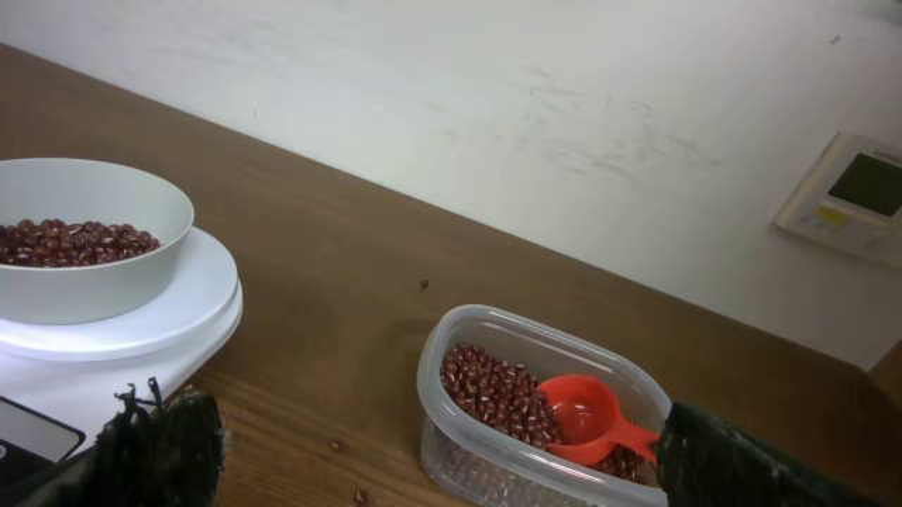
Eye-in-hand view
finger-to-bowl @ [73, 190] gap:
32.3 centimeters
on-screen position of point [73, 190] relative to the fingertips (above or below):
above
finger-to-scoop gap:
22.5 centimeters
